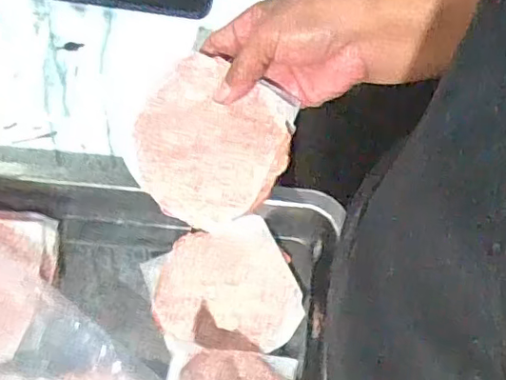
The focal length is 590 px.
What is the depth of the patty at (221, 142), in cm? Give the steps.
Opposite edges: (260, 84), (173, 218)
Physical size ≈ 11.1 cm
Size in the image = √((260 − 173)² + (218 − 84)²) = 160 px
Distance = focal length × physical size ÷ size in the image = 590 × 11.1 ÷ 160 = 40.9 cm
